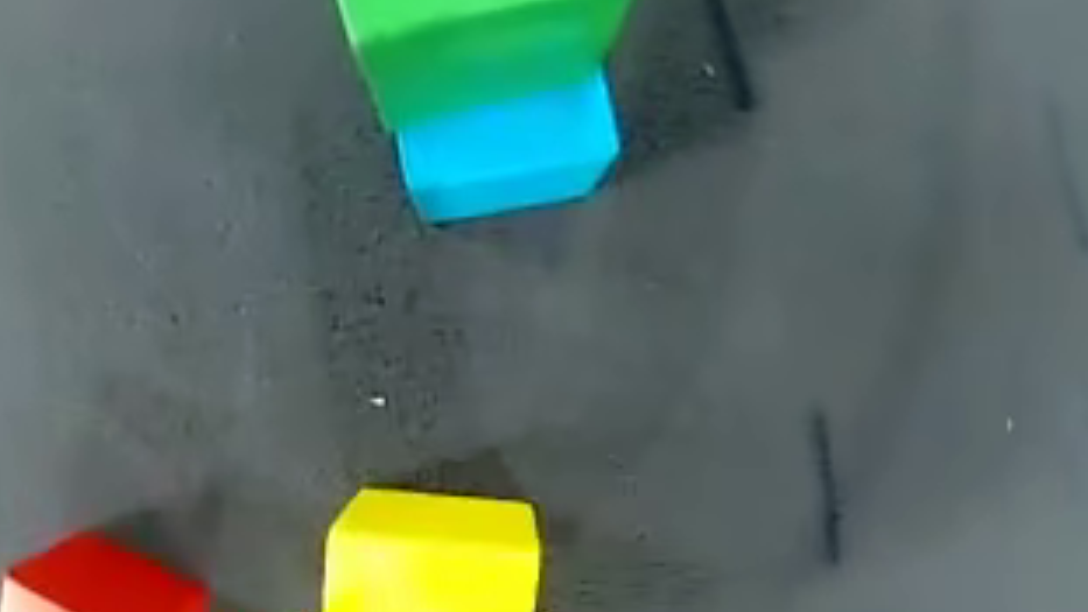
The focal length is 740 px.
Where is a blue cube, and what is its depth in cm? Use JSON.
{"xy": [540, 148], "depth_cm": 9.7}
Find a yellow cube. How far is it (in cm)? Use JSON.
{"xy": [432, 575], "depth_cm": 10.0}
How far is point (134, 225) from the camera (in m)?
0.129
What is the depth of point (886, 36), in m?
0.121
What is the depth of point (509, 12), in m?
0.069
